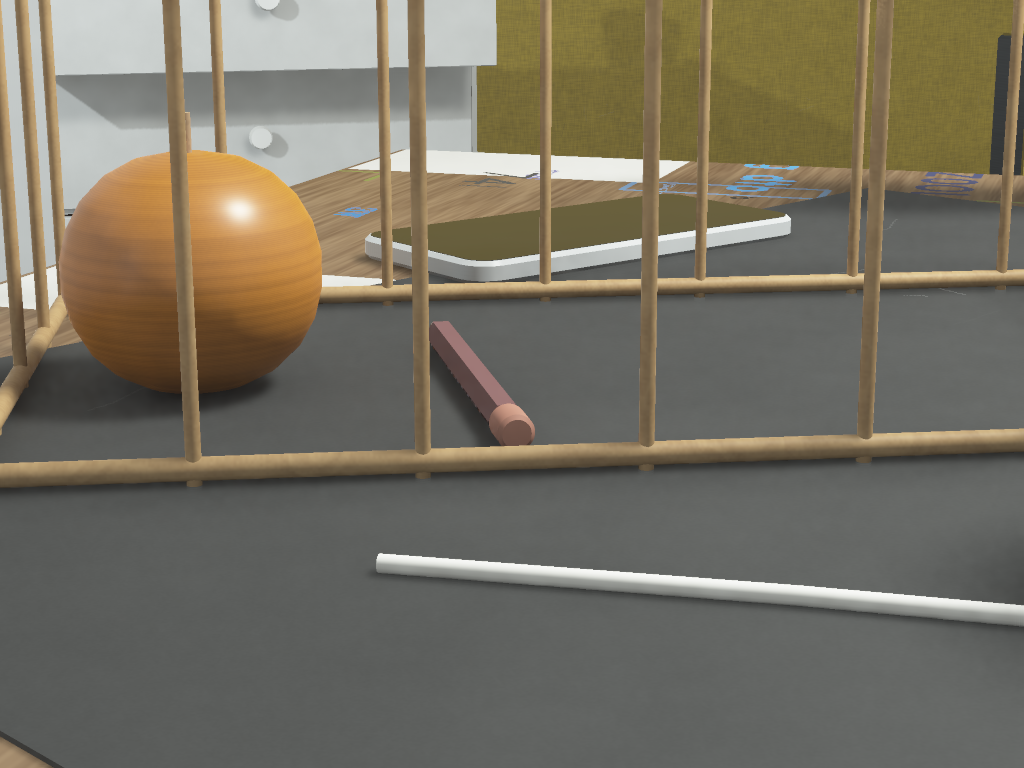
please estimate depth for the pencil at <481, 387>
Roughly 452 mm from the viewpoint.
From the camera's point of view, which is nearer: the surface at <579, 448> or the phone at <577, 238>?
The surface at <579, 448>, by the look of it.
Depth reading at the surface at <726, 31>?
About 3416 mm.
How far away from the viewer does the surface at <448, 566> sit?
Roughly 345 mm.
What's the additional depth of the surface at <771, 242> compared with the surface at <247, 378>?
It's 219 mm deeper.
Are the camera and the surface at <25, 376> separated by more than 210 mm? Write 1 for yes and 0 for no.
1
If I'm looking through this camera, how far away is the surface at <356, 218>?
748 mm, roughly.
